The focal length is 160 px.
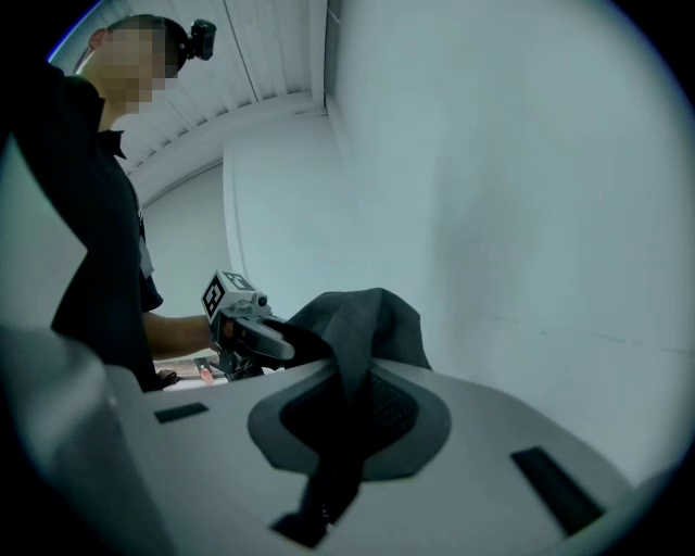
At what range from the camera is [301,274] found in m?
1.116

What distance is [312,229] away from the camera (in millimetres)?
1142

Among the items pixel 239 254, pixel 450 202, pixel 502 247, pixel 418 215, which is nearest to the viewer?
pixel 502 247

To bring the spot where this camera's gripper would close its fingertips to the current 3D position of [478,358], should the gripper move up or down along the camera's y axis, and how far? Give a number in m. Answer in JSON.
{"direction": "down", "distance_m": 0.215}

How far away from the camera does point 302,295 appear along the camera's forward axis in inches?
43.74

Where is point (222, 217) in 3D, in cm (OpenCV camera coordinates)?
(-114.1, -49.0, 118.9)

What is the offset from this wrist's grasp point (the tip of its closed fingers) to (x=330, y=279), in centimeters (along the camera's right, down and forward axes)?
(-13.7, -0.7, 103.6)

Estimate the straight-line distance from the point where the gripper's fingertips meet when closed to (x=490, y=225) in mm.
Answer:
418

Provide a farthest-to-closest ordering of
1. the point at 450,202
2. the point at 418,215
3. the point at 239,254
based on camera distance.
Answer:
1. the point at 239,254
2. the point at 418,215
3. the point at 450,202

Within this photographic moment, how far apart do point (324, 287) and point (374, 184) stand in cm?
73.6

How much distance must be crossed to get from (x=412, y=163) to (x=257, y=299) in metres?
0.636

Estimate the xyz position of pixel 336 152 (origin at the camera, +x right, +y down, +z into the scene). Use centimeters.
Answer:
(-12.7, -101.4, 119.4)

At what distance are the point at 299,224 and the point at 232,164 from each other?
859 mm

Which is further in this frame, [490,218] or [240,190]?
[240,190]

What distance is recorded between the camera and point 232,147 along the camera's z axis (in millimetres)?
1070

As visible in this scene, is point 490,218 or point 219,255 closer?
point 490,218

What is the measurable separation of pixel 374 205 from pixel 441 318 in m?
0.702

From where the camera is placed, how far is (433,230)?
0.513 m

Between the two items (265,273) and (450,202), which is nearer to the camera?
(450,202)

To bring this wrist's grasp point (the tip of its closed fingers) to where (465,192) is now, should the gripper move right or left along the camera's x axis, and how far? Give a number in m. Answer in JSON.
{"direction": "right", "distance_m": 0.300}

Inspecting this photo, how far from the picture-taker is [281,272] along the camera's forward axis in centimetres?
109.7

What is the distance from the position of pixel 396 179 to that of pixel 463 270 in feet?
1.529

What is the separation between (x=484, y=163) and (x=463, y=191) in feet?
0.312

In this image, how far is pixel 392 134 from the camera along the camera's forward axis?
542 millimetres

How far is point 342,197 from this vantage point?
1182 millimetres

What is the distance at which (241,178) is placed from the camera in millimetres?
1078

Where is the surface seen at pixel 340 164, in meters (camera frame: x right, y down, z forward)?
(-0.088, -0.884, 1.191)
